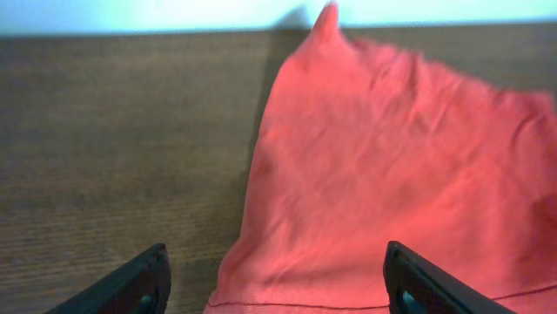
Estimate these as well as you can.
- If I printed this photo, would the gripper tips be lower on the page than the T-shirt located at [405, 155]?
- yes
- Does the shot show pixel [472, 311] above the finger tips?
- no
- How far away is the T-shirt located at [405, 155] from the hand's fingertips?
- approx 4.6 in
